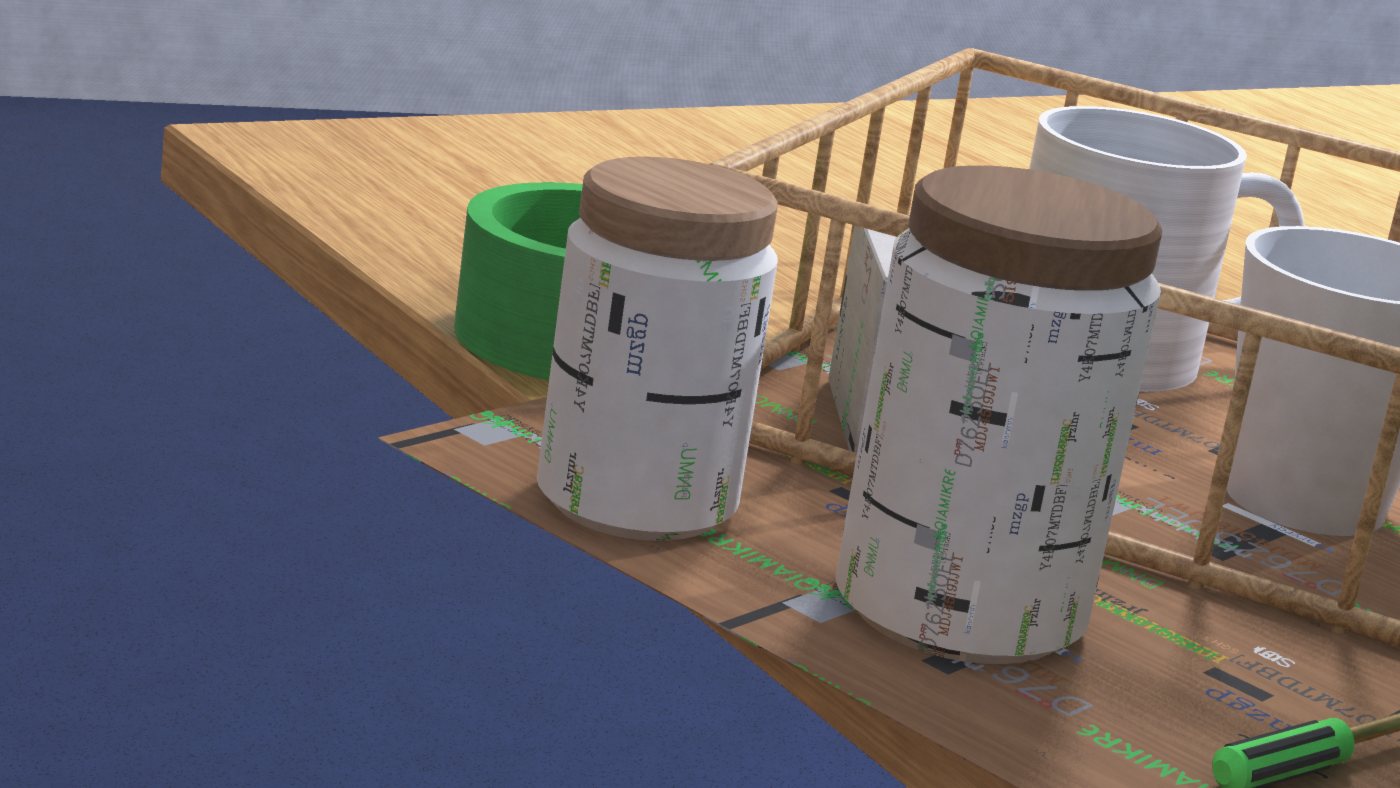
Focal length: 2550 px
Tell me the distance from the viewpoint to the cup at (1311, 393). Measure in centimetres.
Approx. 87.7cm

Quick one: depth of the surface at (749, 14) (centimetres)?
Approx. 458.3cm

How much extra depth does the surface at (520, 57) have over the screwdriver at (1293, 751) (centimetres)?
Approx. 375.4cm

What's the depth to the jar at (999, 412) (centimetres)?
Approx. 73.1cm

